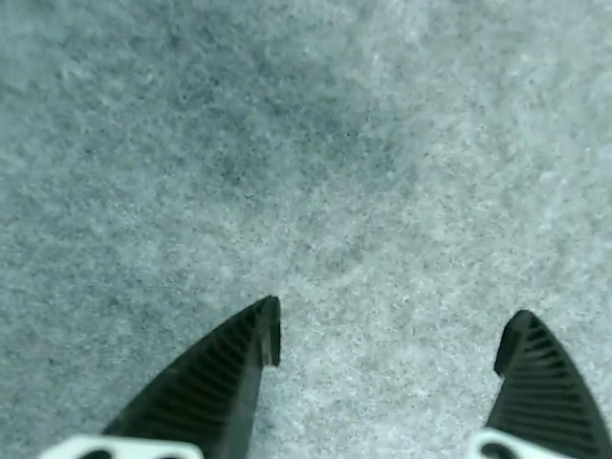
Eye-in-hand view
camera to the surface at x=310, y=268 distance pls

Roughly 0.168 meters

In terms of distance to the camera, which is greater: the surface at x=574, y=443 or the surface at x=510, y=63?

The surface at x=510, y=63

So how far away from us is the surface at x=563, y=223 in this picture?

Roughly 0.175 meters

